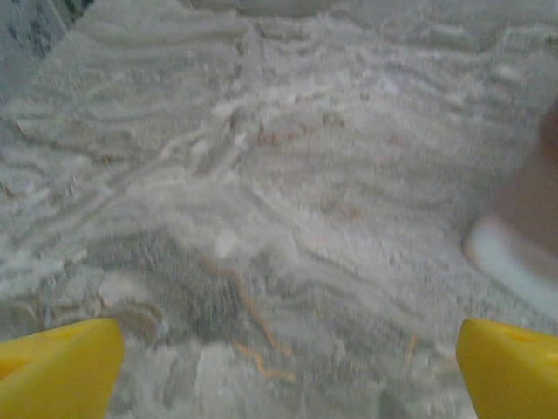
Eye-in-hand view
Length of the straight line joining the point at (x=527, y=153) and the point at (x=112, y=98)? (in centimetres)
Roughly 27.7 centimetres.
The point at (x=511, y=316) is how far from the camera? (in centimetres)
Roughly 14.4 centimetres.
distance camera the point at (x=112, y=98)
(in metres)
Roughly 0.247 metres.
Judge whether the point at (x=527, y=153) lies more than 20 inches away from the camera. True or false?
False.
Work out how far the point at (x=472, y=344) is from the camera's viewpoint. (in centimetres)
Roughly 8.6 centimetres.
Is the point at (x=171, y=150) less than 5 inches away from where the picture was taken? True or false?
False.
